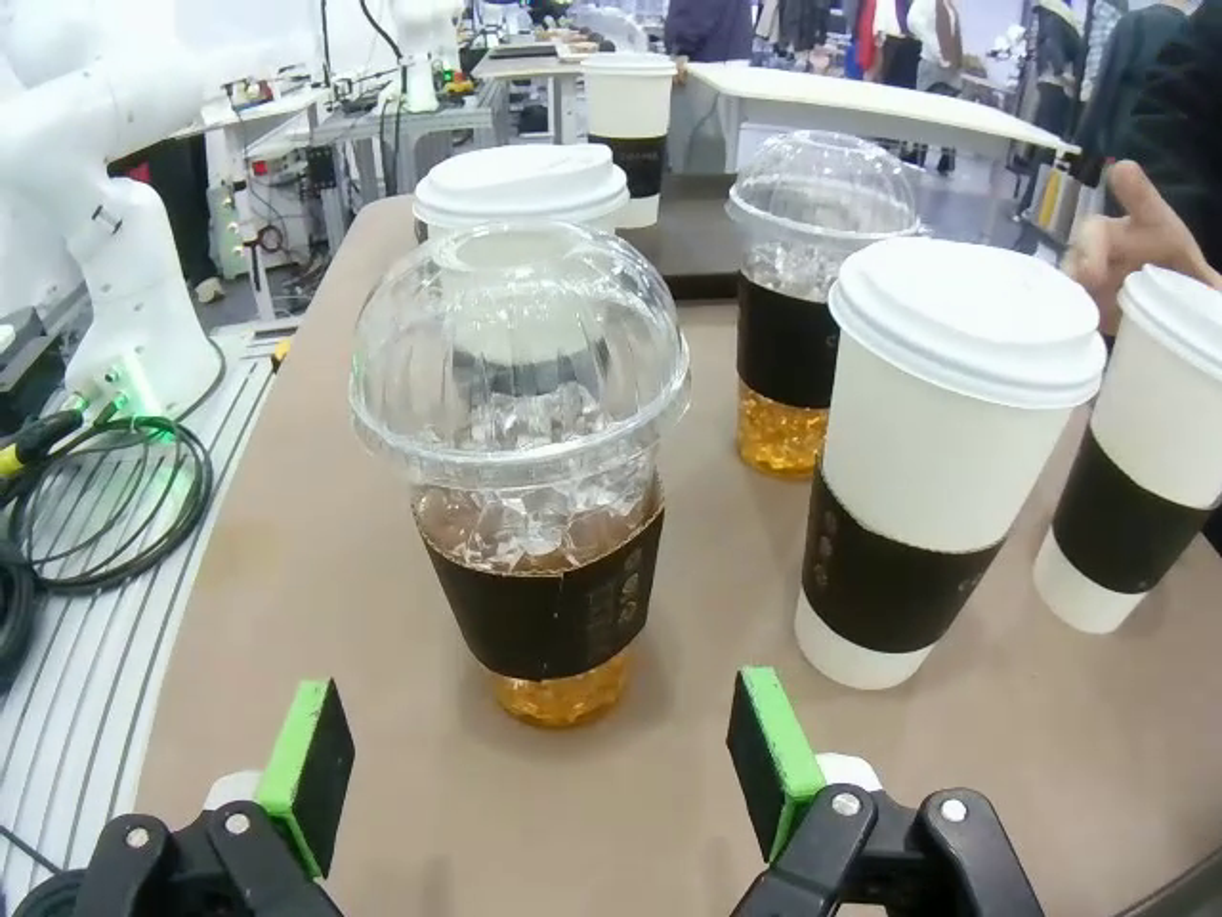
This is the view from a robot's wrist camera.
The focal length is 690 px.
From the image, the width of the iced coffee cup at (520, 362) is estimated at 8.0 cm.
From the camera's viewpoint, the farther of the iced coffee cup at (520, 362) and the white paper cup at (625, 85) is the white paper cup.
